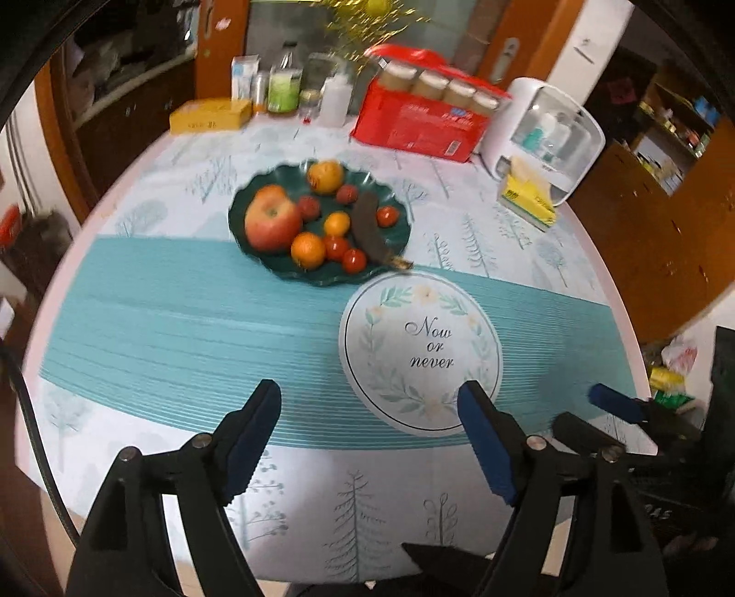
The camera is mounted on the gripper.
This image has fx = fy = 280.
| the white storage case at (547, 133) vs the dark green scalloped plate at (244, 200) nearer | The dark green scalloped plate. |
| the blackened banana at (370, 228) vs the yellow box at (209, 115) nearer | The blackened banana. |
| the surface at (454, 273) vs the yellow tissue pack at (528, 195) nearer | The surface at (454, 273). |
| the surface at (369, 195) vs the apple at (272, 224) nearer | The apple at (272, 224). |
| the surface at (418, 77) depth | 39.0 centimeters. |
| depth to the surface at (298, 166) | 39.3 centimeters. |
